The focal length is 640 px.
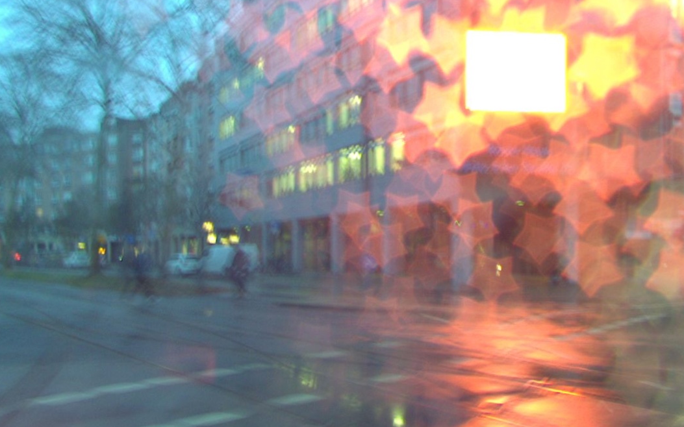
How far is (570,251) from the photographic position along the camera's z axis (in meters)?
31.3

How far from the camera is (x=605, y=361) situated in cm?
921

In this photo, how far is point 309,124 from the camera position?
47.1 m

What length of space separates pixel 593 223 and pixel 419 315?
23.1m

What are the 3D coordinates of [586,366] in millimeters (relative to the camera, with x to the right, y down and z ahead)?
(3188, 1946, 8733)

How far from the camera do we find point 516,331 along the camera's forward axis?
1232 cm

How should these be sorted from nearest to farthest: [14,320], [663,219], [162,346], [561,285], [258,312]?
[162,346]
[14,320]
[258,312]
[561,285]
[663,219]

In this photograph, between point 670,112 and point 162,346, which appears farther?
point 670,112

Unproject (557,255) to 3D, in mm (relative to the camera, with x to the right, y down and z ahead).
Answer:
(9939, 1929, 31165)

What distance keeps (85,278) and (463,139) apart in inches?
751

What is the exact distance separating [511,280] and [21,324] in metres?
24.2

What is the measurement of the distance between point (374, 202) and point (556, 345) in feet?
86.9

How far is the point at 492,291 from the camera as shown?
87.3ft

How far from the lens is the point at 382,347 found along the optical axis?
10261mm

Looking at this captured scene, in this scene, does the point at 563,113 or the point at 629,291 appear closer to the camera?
the point at 629,291

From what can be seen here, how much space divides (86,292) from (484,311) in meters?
15.8

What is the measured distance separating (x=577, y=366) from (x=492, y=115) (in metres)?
23.1

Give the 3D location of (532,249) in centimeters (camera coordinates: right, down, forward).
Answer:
(1055, 198, 3725)

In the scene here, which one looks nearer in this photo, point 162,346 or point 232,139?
point 162,346

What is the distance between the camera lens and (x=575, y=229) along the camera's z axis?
31390 millimetres

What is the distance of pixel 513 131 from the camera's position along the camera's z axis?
102 ft

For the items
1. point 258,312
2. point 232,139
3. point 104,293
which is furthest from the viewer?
point 232,139

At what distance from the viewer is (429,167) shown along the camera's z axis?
32.5 metres
